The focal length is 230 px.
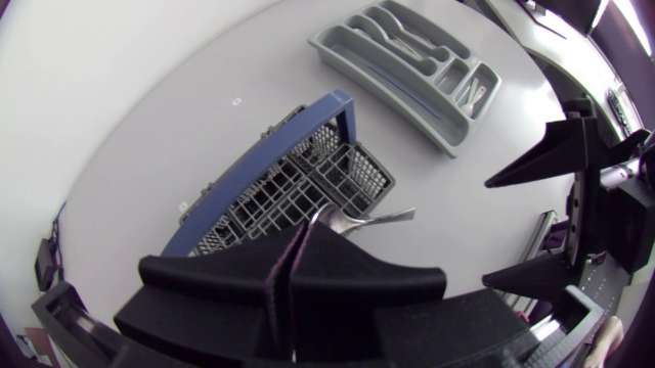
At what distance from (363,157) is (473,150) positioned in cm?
26.2

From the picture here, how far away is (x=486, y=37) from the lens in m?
0.482

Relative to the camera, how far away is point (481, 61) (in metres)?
0.394

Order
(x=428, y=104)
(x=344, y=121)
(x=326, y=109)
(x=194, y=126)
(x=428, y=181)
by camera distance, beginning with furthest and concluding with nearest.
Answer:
(x=194, y=126) > (x=428, y=104) > (x=428, y=181) > (x=344, y=121) > (x=326, y=109)

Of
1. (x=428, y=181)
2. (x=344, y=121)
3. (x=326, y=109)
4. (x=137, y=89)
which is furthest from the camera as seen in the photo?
(x=137, y=89)

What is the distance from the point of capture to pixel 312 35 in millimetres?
418

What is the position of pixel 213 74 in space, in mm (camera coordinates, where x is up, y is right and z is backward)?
(223, -251, -487)

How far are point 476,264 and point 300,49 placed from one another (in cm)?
56.1

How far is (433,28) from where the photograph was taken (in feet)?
1.426

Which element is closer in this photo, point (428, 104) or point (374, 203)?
point (374, 203)

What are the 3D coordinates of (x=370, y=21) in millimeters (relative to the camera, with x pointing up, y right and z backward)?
(320, 117, -431)

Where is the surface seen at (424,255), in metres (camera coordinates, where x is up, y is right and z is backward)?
(-0.136, 0.164, -0.313)

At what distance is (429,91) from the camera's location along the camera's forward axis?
0.379m

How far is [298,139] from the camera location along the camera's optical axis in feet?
0.521

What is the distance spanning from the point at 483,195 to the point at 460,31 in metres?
0.482

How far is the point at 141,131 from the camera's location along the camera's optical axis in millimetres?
453

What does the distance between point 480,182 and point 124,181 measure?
0.754 m

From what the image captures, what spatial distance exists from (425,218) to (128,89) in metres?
0.756

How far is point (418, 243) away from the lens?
0.320 m

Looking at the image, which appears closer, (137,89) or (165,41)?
(165,41)

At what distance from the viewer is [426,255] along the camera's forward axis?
0.312m

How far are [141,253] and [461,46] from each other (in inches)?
32.63
